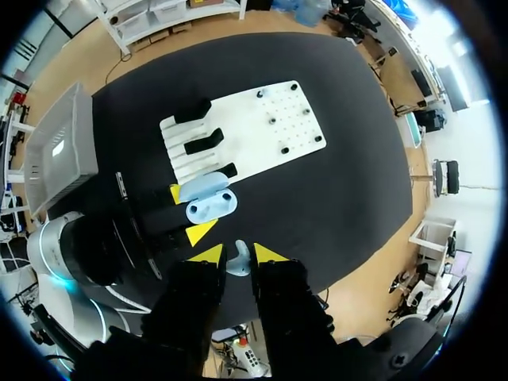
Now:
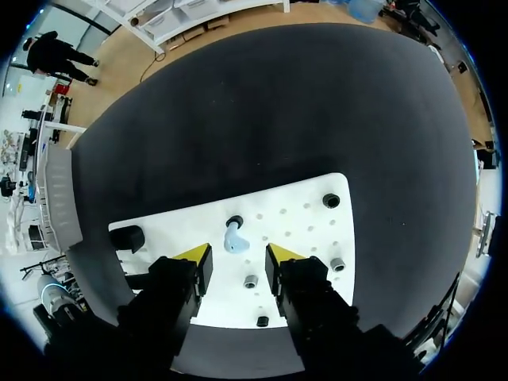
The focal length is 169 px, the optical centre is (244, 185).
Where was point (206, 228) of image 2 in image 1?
[246, 100]
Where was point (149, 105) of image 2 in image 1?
[200, 57]
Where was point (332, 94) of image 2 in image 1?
[287, 58]
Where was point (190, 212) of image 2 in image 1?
[237, 94]
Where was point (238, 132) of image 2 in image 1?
[253, 68]
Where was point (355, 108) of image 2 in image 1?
[297, 62]
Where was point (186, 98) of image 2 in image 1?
[225, 55]
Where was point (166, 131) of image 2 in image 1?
[215, 67]
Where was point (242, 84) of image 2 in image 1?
[251, 53]
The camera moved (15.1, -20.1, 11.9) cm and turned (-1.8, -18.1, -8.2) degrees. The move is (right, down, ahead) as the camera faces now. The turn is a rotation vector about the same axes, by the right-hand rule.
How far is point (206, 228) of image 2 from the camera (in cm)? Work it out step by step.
Match in image 1: (246, 100)
Lens distortion: too large to triangulate
Depth ~ 14.6 cm
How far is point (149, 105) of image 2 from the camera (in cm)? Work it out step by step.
Match in image 1: (200, 57)
Lens distortion: too large to triangulate
Depth ~ 16.5 cm
